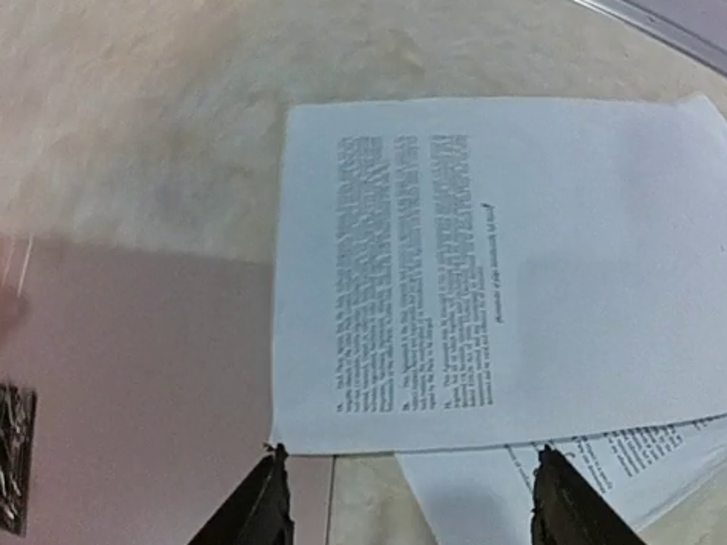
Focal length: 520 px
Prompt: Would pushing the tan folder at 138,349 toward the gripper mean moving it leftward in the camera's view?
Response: no

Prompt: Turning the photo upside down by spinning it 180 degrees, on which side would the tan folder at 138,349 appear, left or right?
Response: right

